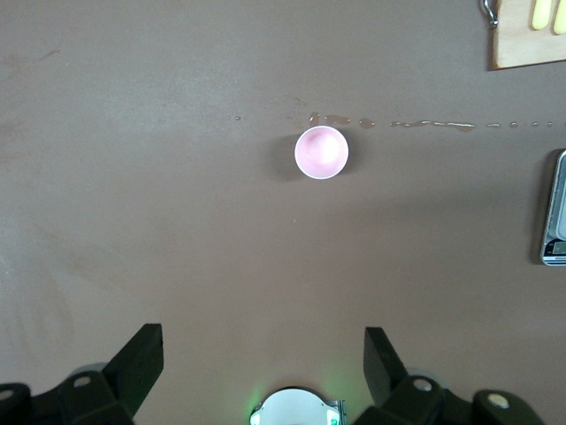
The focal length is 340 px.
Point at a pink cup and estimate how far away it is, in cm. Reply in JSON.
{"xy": [322, 151], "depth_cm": 56.5}
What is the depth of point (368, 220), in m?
0.607
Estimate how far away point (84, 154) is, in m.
0.599
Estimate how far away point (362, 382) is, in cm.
70.2
